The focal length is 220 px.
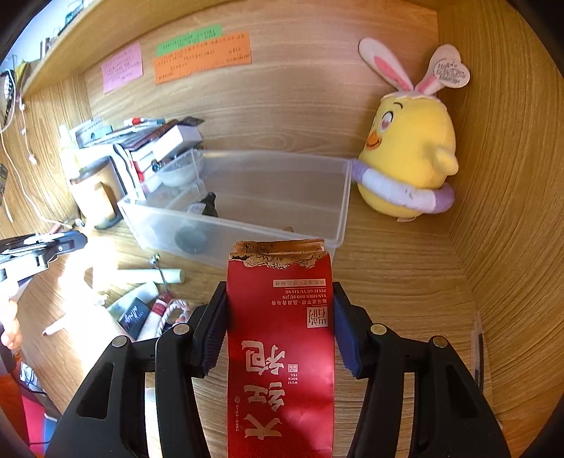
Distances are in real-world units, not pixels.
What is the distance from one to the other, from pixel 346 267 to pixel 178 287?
185mm

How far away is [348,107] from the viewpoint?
1.004 ft

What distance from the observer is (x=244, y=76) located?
0.300 m

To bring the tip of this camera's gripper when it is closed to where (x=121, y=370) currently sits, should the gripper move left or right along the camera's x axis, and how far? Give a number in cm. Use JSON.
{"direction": "left", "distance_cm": 5.3}

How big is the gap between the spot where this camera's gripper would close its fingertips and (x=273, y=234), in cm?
5.0

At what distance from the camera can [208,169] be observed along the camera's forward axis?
34.1cm

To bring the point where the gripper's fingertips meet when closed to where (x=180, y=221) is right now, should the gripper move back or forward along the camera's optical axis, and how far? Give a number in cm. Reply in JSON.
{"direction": "forward", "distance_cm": 6.6}

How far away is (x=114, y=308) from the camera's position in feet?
0.583

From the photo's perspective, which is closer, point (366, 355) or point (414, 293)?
point (366, 355)

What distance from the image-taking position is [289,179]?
1.014ft

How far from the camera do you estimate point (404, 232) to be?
0.260 meters

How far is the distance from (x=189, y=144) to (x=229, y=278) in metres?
0.344

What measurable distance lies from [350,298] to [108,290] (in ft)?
0.954

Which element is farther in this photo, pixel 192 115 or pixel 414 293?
pixel 192 115

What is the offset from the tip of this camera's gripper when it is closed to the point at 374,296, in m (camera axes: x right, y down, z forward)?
(0.095, 0.025, 0.066)

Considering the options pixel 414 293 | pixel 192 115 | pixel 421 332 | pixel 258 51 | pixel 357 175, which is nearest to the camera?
pixel 421 332

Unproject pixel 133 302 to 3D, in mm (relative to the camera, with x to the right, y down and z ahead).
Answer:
(-140, 67, 170)

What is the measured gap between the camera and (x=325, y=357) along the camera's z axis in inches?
3.45

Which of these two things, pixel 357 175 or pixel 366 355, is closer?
pixel 366 355

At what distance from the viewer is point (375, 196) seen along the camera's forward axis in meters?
0.240

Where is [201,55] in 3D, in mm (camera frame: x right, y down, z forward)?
(-137, -320, 275)

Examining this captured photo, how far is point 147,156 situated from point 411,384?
0.506 meters

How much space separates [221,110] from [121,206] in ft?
0.827

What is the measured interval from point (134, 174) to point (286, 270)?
38.8 centimetres

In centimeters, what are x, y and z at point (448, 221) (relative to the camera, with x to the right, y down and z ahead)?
(25.1, -1.8, 24.8)

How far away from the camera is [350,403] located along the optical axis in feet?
0.401

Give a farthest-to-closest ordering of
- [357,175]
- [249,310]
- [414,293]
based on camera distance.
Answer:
[357,175] → [414,293] → [249,310]
